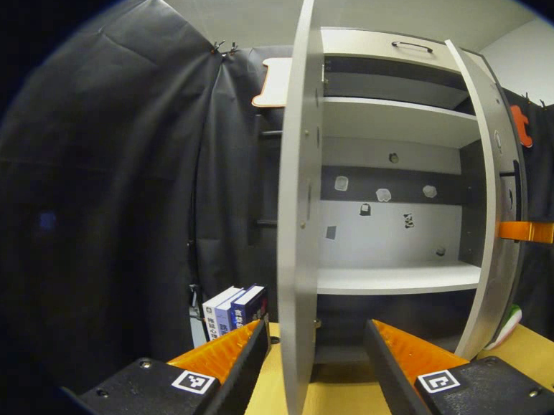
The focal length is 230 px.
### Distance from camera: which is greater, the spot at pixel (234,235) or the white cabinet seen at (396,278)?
the spot at pixel (234,235)

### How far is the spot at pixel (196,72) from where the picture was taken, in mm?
about 703 mm

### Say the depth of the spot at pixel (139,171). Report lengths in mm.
about 574 mm

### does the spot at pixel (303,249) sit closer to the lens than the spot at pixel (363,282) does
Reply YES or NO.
YES

